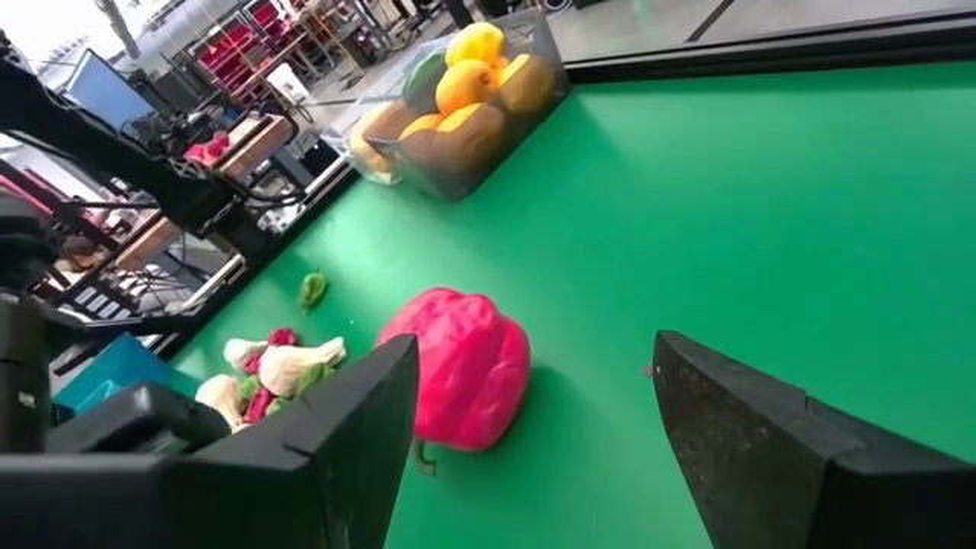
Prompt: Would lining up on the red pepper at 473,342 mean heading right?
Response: No.

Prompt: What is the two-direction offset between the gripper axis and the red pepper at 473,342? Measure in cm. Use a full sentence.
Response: Aligning the claw with the red pepper at 473,342 in the gripper frame takes 1.7 cm to the left and 6.1 cm down.

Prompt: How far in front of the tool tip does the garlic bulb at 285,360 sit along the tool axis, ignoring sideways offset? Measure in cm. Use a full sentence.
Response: The along-axis distance from the fingertips to the garlic bulb at 285,360 works out to 25.2 cm.

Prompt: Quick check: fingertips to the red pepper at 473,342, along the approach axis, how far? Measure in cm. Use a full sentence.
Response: In the pointing direction, the distance still to close between the jaws and the red pepper at 473,342 is 11.9 cm.

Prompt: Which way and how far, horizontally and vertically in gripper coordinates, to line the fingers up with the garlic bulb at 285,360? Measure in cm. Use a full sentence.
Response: The in-plane displacement from the gripper axis to the garlic bulb at 285,360 amounts to 17.1 cm to the left and 15.0 cm down.

